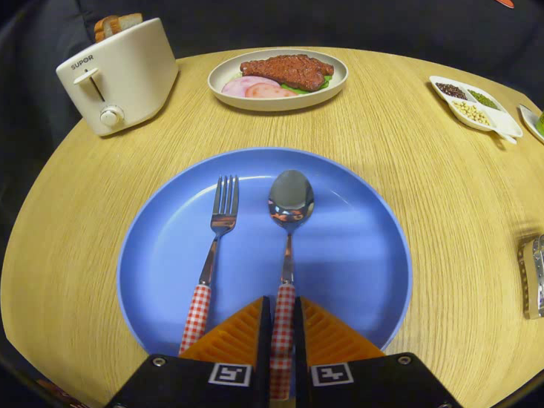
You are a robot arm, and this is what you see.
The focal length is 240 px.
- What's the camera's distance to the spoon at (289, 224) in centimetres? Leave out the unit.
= 18.2
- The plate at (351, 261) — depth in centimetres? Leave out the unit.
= 16.4
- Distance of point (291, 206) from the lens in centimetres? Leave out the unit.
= 18.0
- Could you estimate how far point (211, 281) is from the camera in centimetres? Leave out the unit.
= 16.9
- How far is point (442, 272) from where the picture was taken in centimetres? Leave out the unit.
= 15.6
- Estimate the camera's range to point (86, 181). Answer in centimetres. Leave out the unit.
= 25.3
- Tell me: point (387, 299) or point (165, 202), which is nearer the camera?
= point (387, 299)
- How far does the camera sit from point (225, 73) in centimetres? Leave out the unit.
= 33.1
